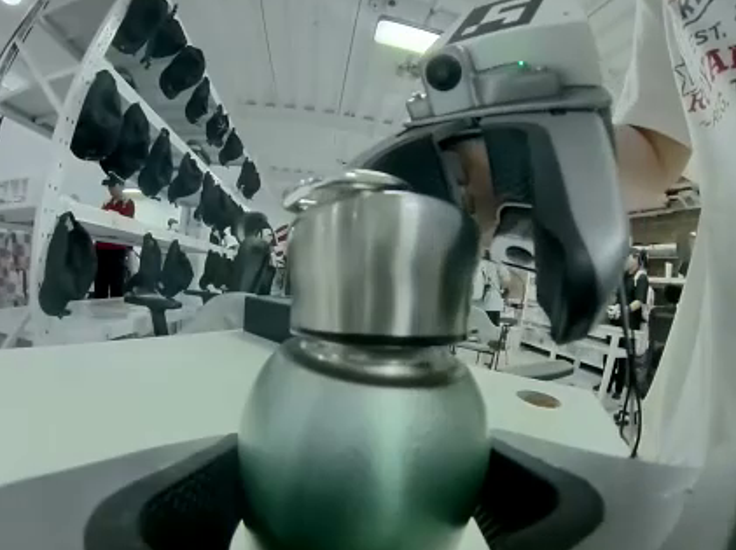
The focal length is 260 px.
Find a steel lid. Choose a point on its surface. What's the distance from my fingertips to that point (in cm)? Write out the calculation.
Where the fingertips would meet: at (375, 428), depth ≈ 11.0 cm
Steel lid: at (381, 262), depth ≈ 6.5 cm
Ahead = object depth - fingertip depth = 6.5 - 11.0 = -4.5 cm
Right of the fingertips ≈ -0.2 cm
Down from the fingertips ≈ -6.5 cm
Straight-line distance = √(ahead² + right² + down²) = √((-4.5)² + (-0.2)² + (-6.5)²) = 7.9 cm
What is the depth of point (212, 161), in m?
1.515
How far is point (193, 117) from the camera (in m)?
0.965
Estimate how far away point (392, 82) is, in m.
2.158
